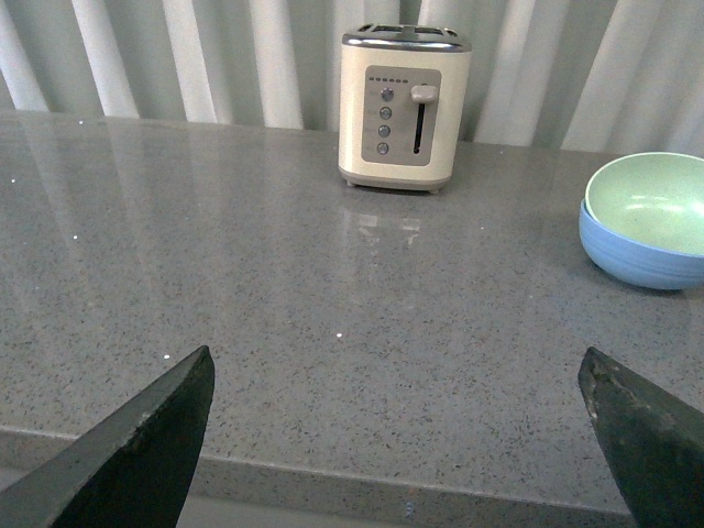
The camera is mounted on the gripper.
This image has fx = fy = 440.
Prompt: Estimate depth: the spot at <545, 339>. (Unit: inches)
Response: 13.3 inches

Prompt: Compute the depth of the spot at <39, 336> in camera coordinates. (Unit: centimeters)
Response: 32.0 centimeters

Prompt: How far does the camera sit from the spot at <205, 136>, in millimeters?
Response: 766 millimeters

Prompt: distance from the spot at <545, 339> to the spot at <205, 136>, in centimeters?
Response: 65.6 centimeters

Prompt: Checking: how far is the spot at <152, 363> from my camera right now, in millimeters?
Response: 301 millimeters

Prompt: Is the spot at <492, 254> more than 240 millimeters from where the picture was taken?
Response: yes

